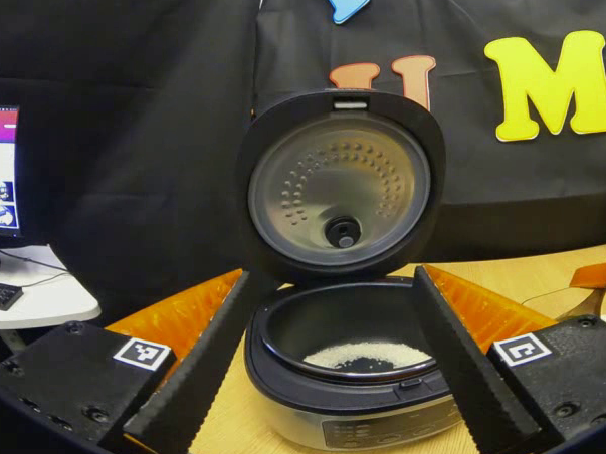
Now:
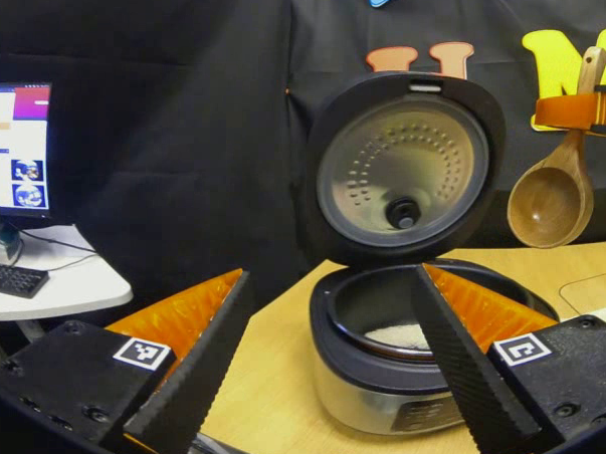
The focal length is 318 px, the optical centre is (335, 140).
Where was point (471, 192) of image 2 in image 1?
[416, 208]
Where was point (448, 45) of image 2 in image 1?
[410, 59]
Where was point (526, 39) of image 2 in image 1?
[488, 48]
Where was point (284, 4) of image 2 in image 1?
[249, 24]
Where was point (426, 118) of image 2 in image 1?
[357, 135]
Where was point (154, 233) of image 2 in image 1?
[125, 253]
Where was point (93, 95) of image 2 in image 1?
[62, 117]
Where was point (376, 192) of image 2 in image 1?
[312, 211]
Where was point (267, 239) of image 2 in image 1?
[238, 259]
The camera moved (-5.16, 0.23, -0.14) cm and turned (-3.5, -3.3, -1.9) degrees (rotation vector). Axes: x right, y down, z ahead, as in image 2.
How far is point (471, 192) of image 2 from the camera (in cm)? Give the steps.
Match in image 1: (416, 208)
Lens distortion: too large to triangulate
Estimated depth ≈ 35.0 cm
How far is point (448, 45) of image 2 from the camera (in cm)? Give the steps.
Match in image 1: (410, 59)
Lens distortion: too large to triangulate
Estimated depth ≈ 80.2 cm
